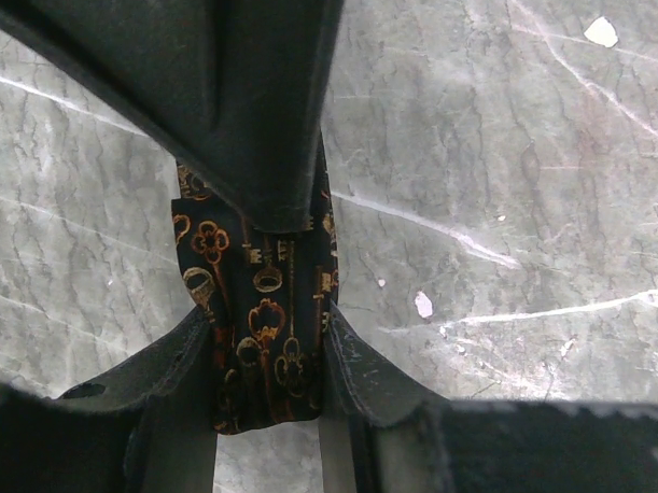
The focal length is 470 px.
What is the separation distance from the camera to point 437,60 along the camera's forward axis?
16.0 cm

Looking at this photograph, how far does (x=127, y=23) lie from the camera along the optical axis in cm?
8.0

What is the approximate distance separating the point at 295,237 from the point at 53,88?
115mm

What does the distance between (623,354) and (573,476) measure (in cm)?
14.4

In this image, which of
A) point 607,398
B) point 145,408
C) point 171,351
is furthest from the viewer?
point 607,398

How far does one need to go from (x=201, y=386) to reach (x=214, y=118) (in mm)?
54

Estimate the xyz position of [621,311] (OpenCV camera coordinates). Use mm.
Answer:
(93, 21, 153)

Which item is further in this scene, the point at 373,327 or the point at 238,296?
the point at 373,327

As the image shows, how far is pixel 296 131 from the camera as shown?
0.332 feet

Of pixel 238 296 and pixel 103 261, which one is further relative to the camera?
pixel 103 261

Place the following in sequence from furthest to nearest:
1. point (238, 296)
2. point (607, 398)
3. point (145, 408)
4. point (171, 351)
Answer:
point (607, 398) → point (238, 296) → point (171, 351) → point (145, 408)

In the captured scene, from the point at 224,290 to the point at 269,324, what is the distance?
0.050 ft

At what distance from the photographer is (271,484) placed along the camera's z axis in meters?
0.153

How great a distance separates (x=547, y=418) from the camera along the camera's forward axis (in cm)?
3.4

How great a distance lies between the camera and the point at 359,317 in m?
0.156

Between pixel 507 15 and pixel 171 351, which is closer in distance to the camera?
pixel 171 351

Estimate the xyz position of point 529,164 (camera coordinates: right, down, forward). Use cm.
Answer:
(6.5, -2.7, 15.7)

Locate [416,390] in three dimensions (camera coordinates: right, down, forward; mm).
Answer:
(14, 24, 78)

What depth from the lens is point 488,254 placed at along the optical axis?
0.156m

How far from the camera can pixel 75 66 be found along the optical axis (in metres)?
0.084

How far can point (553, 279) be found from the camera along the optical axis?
0.507 ft

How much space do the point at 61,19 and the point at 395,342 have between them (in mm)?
125

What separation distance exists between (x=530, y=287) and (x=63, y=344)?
0.161 meters
